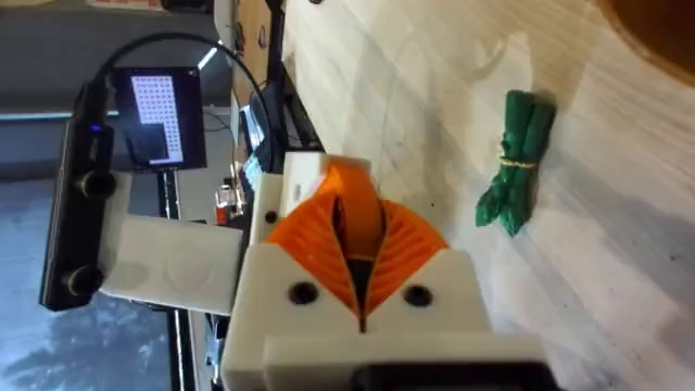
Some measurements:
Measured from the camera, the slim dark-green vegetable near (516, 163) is 10.4 in away.
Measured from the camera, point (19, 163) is 82.5 in away.
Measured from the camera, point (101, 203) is 10.4 in away.
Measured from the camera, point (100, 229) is 10.4 in away.
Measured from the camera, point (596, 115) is 9.1 in away.
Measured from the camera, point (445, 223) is 14.6 in away.
